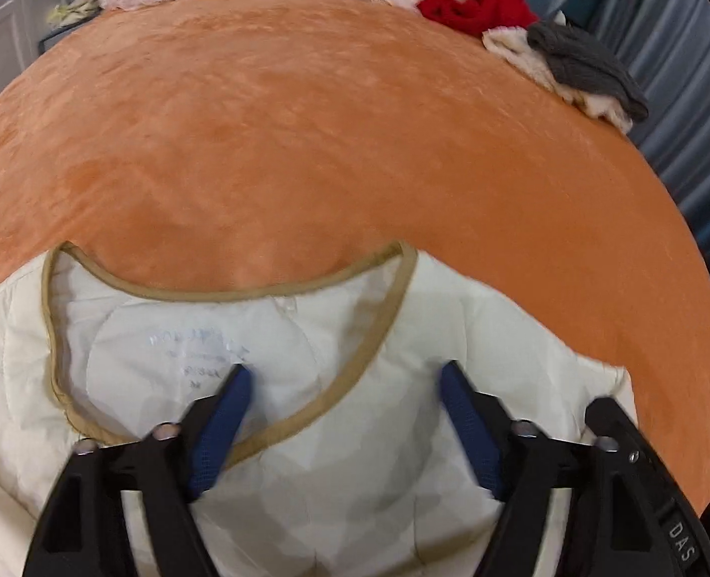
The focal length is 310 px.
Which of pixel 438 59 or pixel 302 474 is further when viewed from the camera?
pixel 438 59

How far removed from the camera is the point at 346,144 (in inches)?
7.96

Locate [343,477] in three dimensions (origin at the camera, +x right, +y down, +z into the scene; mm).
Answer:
(-4, 69, 98)

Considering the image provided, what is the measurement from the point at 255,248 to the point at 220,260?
0.019 meters

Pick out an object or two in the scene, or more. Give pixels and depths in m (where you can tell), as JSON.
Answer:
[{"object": "printed label", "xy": [195, 353], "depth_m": 0.105}, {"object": "grey garment", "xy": [581, 63]}, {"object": "cream quilted jacket", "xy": [295, 453], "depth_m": 0.098}, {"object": "orange bed cover", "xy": [321, 128], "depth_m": 0.206}, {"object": "red garment", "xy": [481, 3]}]

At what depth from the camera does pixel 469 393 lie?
92mm

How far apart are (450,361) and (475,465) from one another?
1.60 inches

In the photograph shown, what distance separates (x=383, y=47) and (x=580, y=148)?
33.1cm

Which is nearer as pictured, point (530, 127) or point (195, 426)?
point (195, 426)

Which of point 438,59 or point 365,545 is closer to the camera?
point 365,545

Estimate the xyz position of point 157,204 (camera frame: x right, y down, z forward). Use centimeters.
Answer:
(-11.4, -4.9, 14.9)

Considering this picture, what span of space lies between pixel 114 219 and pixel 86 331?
7.8 centimetres

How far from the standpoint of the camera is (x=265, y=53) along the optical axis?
0.874 ft

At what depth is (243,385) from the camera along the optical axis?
0.096m

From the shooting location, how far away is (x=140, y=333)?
10.3 cm

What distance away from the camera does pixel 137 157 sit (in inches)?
6.39

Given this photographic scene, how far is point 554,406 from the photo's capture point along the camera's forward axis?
113mm

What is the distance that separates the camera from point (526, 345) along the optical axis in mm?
120
